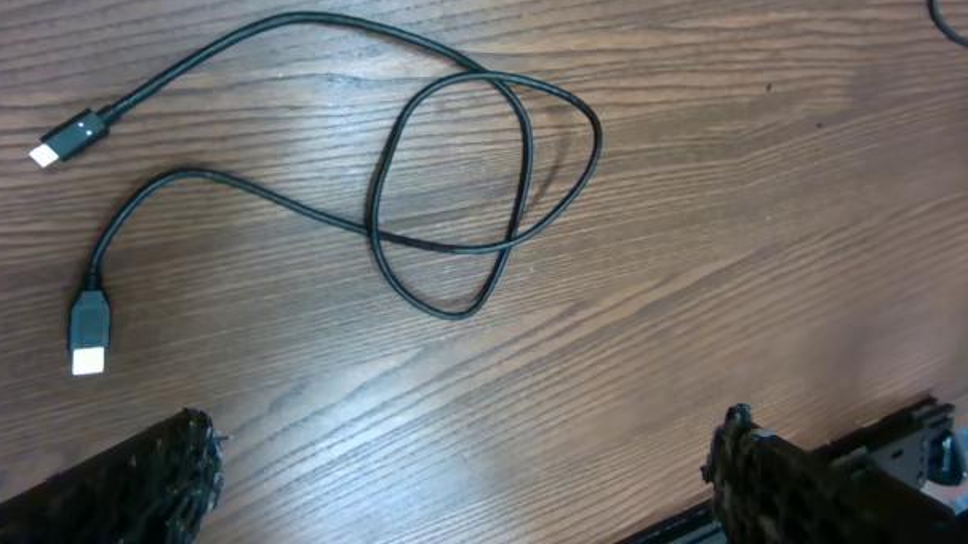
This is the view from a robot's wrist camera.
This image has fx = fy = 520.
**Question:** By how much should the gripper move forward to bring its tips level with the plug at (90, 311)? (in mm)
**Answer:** Close to 129 mm.

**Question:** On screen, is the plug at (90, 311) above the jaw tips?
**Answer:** Yes.

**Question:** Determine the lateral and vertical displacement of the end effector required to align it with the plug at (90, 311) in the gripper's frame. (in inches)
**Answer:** Move the gripper 6.8 in to the left and 2.1 in down.

